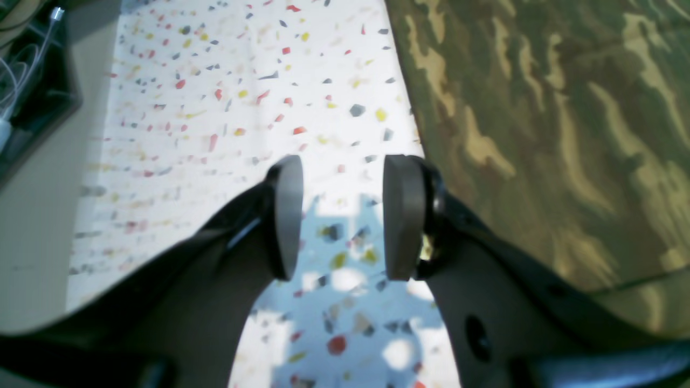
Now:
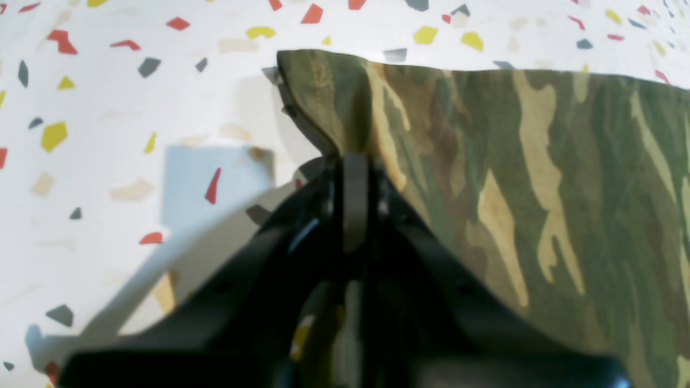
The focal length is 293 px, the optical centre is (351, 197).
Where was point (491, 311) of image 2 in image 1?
on the gripper
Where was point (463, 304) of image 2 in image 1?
on the gripper
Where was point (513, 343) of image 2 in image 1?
on the gripper
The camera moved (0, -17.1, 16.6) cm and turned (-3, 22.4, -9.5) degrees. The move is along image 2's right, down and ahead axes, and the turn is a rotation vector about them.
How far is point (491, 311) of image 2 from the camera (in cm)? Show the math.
In image 1: it moves with the camera, so can't triangulate
Estimated depth ≈ 6.1 cm
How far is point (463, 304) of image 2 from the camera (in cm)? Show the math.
In image 1: it moves with the camera, so can't triangulate
Estimated depth ≈ 6.1 cm
